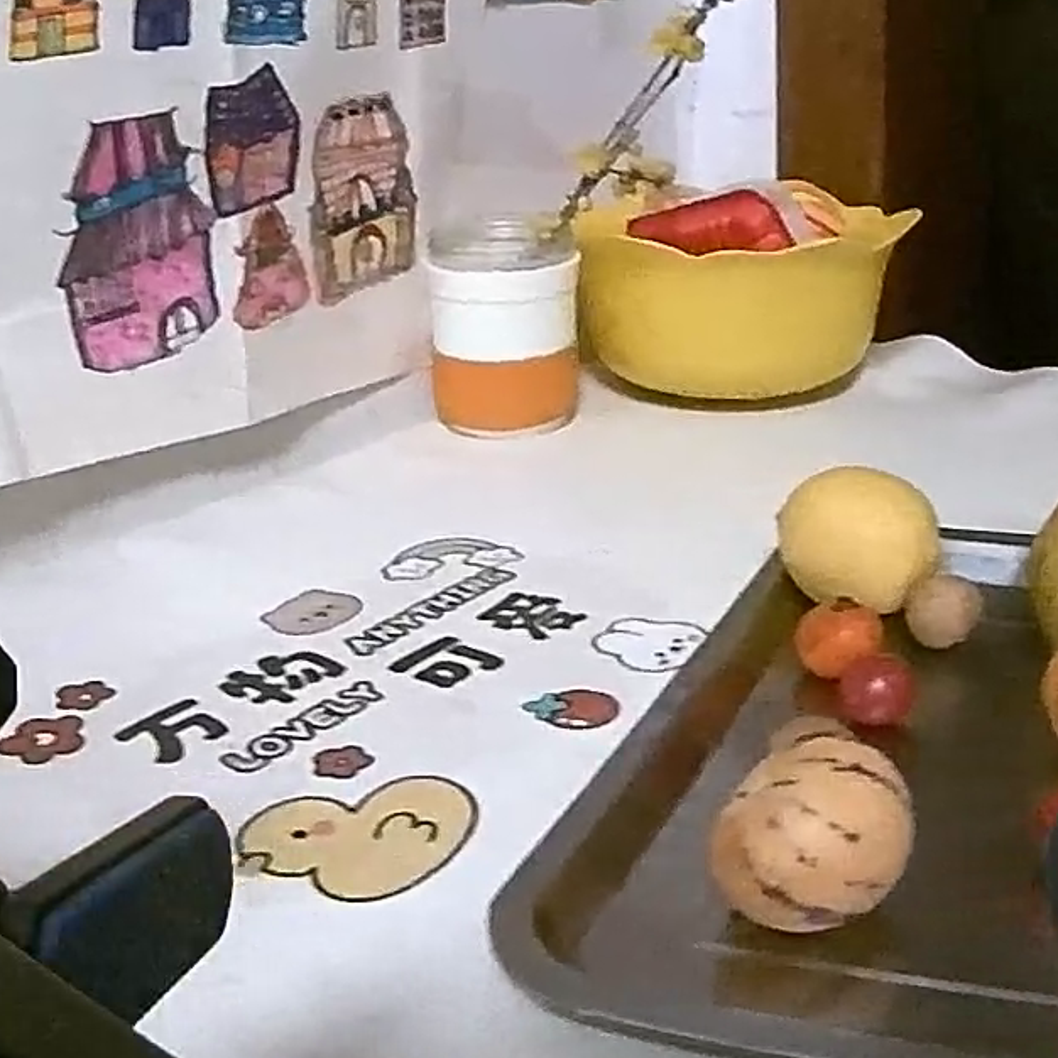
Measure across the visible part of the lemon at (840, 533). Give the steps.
True size ≈ 6.1 cm
Edge pixels: (779, 521), (941, 555)
Size in the image = √((941 - 779)² + (555 - 521)²) = 166 px
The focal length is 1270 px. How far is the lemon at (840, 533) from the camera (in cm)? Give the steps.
Depth = focal length · true size / size in the image = 1270 · 6.1 / 166 = 46.7 cm
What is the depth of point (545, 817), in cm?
35.6
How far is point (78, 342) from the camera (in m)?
0.51
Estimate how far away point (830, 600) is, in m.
0.46
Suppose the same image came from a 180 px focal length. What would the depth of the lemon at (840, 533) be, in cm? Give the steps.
Depth = focal length · true size / size in the image = 180 · 6.1 / 166 = 6.6 cm
